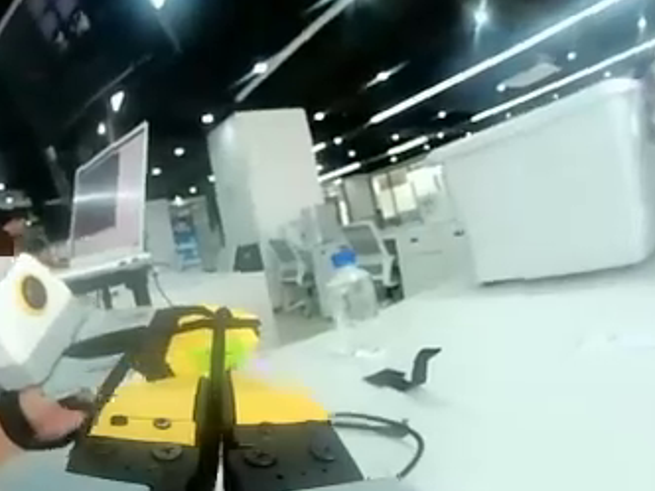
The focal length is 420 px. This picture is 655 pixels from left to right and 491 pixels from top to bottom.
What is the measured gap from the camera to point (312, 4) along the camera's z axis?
321.5 centimetres

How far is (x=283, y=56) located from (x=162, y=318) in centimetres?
410.9

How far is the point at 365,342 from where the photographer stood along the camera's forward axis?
24.36 inches

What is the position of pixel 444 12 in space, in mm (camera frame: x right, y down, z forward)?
(1335, -2286, 3726)

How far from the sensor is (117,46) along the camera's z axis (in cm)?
63.0

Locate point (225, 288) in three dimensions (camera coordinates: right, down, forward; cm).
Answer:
(-50.8, 22.7, 208.3)

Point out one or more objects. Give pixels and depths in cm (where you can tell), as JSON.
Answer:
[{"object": "small dark strap", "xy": [393, 377], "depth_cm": 44.6}, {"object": "desk", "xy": [606, 430]}]

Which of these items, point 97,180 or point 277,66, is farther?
point 277,66

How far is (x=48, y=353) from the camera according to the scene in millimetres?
205

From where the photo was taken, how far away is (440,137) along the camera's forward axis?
5.591 meters

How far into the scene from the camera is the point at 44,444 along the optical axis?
0.725 feet

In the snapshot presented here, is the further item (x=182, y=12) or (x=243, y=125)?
(x=243, y=125)

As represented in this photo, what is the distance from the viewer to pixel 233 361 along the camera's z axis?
0.702ft

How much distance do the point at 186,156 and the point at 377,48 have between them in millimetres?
2905

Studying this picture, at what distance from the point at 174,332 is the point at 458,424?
0.766 feet

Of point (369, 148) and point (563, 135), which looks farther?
point (369, 148)

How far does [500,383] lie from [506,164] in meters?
0.420

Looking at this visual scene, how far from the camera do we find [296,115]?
17.783 feet
